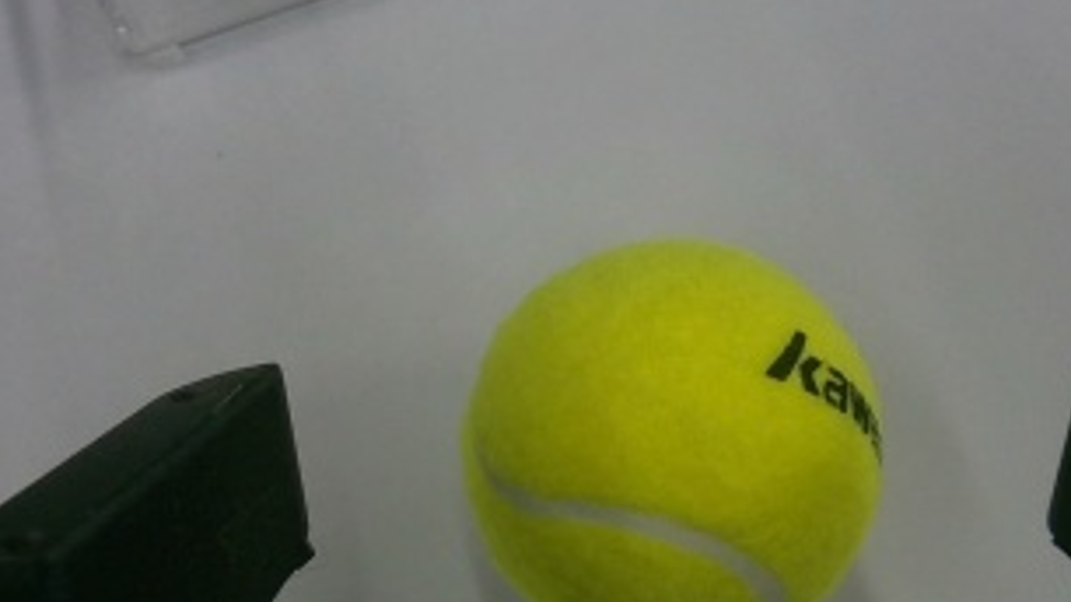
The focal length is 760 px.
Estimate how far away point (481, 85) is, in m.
0.180
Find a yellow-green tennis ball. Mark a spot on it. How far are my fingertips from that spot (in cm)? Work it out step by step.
Where the fingertips would meet: pixel (681, 460), depth ≈ 11.2 cm
Yellow-green tennis ball: pixel (670, 428), depth ≈ 9.4 cm
Forward = object depth - fingertip depth = 9.4 - 11.2 = -1.8 cm
Right of the fingertips ≈ -0.3 cm
Down from the fingertips ≈ -0.5 cm
Distance = √(forward² + right² + down²) = √((-1.8)² + (-0.3)² + (-0.5)²) = 1.9 cm
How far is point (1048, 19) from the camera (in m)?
0.181
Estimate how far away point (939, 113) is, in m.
0.176
